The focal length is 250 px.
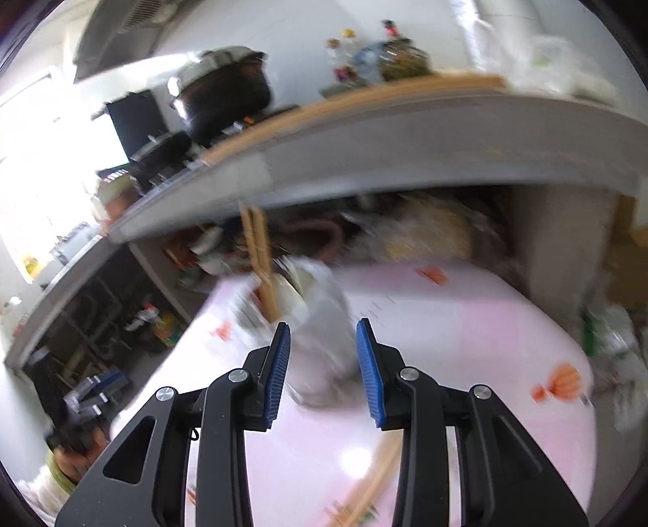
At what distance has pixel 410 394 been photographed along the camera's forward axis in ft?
0.226

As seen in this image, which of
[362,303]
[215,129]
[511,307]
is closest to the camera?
[511,307]

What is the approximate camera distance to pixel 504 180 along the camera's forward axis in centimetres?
23.2

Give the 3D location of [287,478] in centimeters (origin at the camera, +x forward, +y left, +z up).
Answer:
(22.2, 4.1, -25.9)

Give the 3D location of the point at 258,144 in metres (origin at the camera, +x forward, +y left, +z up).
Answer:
(0.293, 0.082, 0.163)

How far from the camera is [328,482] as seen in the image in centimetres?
20.9

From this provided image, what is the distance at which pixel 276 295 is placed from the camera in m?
0.249

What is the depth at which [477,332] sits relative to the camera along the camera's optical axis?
0.969 feet

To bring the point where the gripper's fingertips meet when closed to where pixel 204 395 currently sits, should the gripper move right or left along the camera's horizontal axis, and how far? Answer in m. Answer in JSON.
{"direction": "left", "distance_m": 0.041}

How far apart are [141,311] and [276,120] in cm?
125.6

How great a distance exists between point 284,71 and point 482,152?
80.2 centimetres

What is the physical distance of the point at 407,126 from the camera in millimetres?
210

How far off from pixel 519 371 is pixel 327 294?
0.271 meters

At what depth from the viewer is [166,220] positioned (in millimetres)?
511

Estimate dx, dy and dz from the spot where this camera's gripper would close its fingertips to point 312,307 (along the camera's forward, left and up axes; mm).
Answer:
(88, 9, 1)

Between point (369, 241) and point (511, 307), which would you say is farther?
point (369, 241)

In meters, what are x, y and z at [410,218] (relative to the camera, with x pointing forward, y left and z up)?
(0.436, -0.166, 0.091)

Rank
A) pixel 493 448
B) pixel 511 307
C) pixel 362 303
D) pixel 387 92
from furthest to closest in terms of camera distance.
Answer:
pixel 362 303 > pixel 511 307 > pixel 387 92 > pixel 493 448

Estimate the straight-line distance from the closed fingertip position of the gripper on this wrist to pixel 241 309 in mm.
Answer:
155

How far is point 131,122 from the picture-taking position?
819 mm

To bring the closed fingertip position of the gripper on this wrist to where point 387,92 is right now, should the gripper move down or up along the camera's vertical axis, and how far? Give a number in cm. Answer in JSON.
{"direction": "up", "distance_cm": 21.8}

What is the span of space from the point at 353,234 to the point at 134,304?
1420mm

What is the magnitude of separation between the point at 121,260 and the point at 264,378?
1739mm

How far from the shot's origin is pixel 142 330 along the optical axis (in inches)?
43.95

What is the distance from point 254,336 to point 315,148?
21.5cm

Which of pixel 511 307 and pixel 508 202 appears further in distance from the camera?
pixel 508 202

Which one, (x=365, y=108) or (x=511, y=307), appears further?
(x=511, y=307)
